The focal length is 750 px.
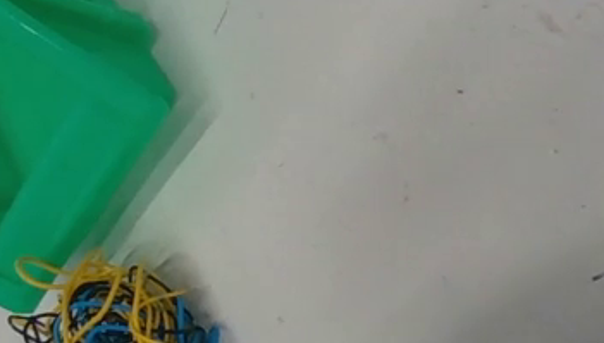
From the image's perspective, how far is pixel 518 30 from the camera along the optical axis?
22.5cm

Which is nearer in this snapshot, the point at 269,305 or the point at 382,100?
the point at 382,100

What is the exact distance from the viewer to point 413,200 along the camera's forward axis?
241 mm

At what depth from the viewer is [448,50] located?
0.239 metres

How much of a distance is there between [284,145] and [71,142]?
8.0cm

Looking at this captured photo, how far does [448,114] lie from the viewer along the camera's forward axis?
23.7 centimetres

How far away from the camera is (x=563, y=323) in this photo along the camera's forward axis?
20.5cm

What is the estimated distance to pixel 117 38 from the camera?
0.317m

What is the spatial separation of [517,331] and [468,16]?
0.098 metres

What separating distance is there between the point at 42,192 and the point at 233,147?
7.8 centimetres

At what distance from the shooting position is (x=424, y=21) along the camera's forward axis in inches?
9.68

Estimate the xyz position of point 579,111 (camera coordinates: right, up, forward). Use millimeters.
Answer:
(79, 17, 210)

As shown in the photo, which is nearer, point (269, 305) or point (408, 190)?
point (408, 190)

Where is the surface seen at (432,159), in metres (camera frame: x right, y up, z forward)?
(0.042, 0.004, 0.238)

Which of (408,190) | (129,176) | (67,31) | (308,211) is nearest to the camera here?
(408,190)

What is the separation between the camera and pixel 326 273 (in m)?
0.260

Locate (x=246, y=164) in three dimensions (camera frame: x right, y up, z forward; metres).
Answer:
(-0.020, 0.002, 0.290)

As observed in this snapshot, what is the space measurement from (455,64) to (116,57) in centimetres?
13.7

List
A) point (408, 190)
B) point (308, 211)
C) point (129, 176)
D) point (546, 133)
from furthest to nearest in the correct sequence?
point (129, 176)
point (308, 211)
point (408, 190)
point (546, 133)

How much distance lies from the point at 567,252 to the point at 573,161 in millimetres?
26

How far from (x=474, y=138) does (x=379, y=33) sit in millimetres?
52

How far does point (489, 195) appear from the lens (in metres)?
0.224
